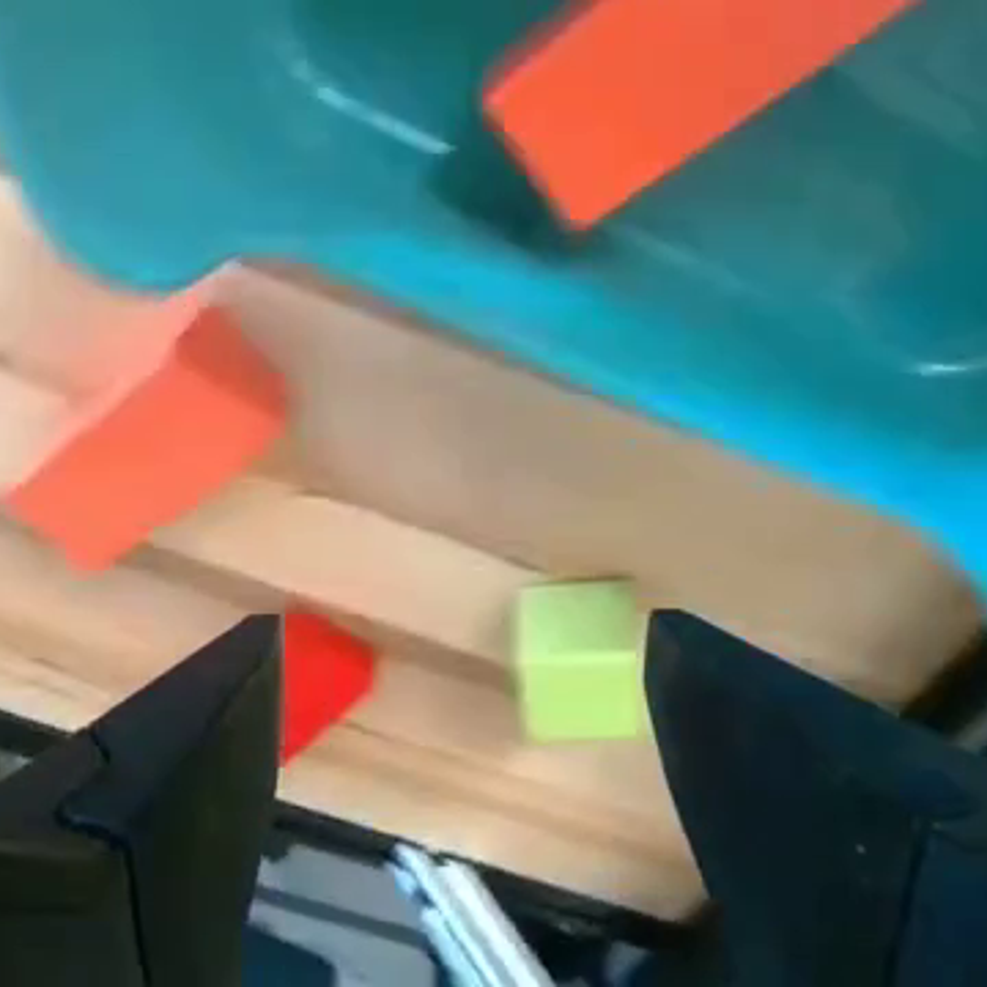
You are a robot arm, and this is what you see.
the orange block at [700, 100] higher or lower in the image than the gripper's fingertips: higher
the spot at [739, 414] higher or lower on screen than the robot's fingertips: higher
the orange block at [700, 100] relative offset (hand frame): right: 0.04 meters / up: 0.07 meters / forward: 0.05 meters
